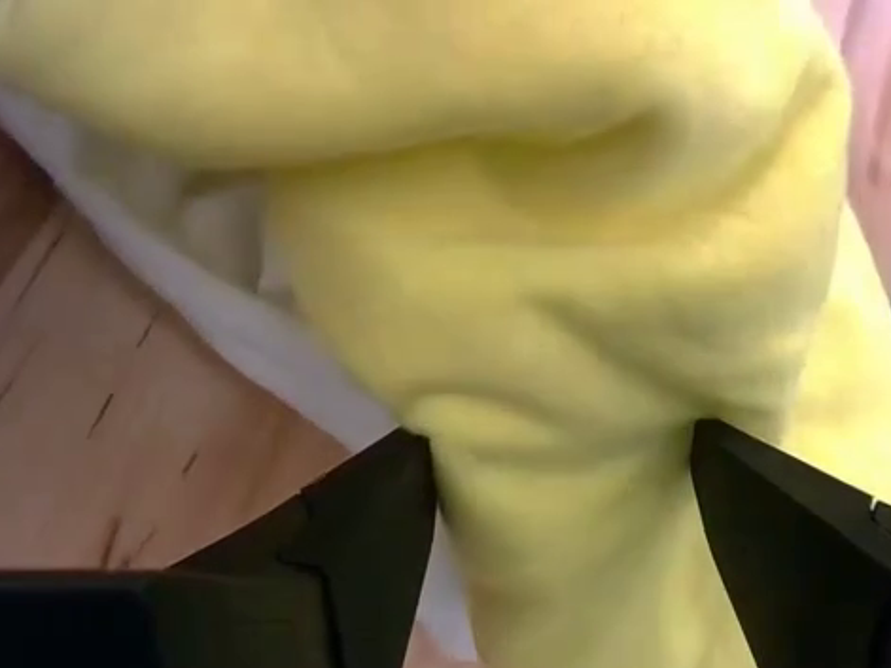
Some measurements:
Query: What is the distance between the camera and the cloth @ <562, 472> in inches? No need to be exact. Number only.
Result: 4
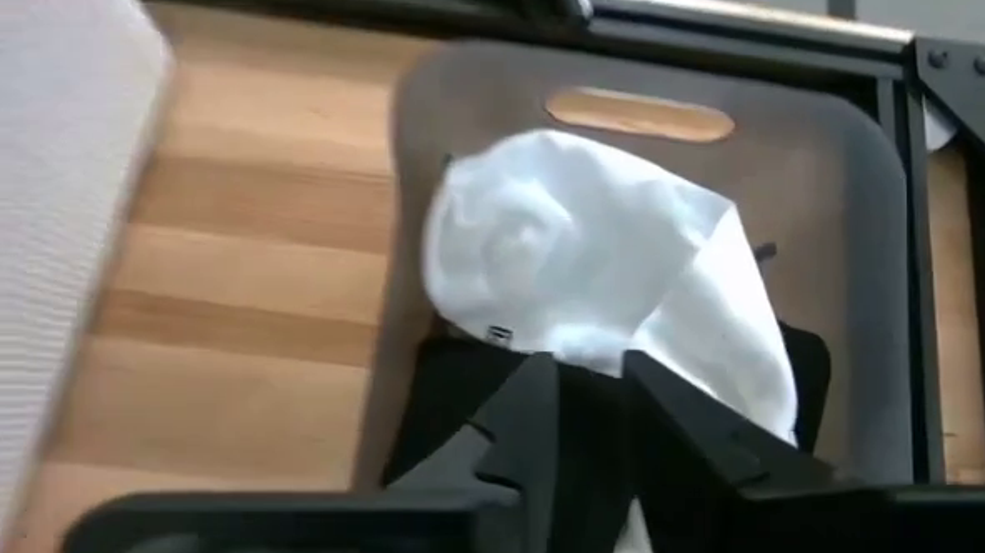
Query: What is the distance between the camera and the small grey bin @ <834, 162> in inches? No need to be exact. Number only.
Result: 8
